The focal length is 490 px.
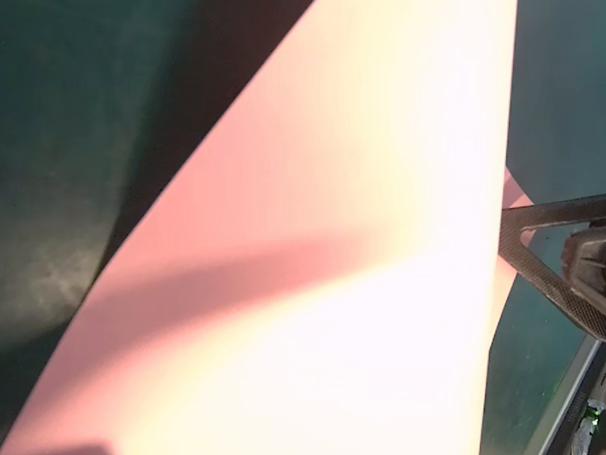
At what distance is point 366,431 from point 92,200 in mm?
111

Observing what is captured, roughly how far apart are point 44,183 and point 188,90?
2.9cm

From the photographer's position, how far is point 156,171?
9.6 cm

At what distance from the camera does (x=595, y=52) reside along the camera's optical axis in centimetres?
26.2

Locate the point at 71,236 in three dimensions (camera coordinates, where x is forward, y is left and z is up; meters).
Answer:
(0.088, 0.038, -0.001)

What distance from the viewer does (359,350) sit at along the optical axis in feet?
0.486

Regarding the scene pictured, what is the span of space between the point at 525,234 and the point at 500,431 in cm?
10.1

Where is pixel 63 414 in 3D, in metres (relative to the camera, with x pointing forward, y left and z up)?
(0.094, 0.041, -0.030)

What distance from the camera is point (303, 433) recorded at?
0.140 m

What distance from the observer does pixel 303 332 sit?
0.131 meters

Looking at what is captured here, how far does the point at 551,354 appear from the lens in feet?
0.995

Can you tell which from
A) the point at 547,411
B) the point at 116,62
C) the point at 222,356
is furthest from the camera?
the point at 547,411

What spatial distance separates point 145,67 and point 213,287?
1.76 inches

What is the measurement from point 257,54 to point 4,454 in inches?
3.17

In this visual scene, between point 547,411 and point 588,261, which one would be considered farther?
point 547,411

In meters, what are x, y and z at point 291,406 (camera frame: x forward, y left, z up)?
(0.135, 0.002, -0.044)

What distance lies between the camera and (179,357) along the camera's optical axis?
4.24 inches

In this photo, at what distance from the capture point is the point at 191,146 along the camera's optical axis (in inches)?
3.91

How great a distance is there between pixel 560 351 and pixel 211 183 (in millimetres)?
298

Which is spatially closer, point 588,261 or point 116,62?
point 116,62

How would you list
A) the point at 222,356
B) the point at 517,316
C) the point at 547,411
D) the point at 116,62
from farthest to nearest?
the point at 547,411
the point at 517,316
the point at 222,356
the point at 116,62

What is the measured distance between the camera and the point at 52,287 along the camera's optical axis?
0.288ft

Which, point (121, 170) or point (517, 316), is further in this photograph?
point (517, 316)
